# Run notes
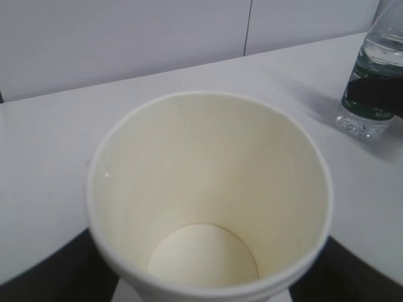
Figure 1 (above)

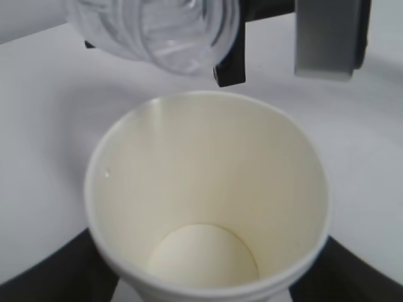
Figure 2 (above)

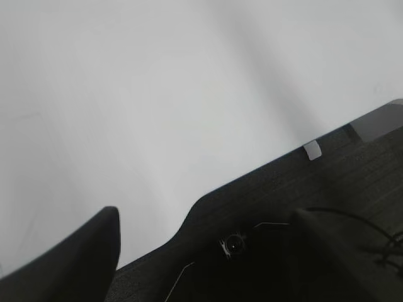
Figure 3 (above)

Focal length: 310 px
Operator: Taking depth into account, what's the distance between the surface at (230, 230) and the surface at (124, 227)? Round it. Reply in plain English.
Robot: approx 78 centimetres
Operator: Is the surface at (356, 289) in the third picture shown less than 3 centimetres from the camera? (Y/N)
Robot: N.
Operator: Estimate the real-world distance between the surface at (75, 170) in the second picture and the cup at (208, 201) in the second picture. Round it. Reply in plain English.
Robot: approx 12 centimetres
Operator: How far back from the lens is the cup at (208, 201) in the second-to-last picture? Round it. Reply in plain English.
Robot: About 15 centimetres.
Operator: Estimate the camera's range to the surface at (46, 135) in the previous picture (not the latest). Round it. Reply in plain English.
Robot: 25 centimetres, roughly.
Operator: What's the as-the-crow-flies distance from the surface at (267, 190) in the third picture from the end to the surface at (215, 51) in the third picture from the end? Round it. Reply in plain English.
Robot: Approximately 41 centimetres.
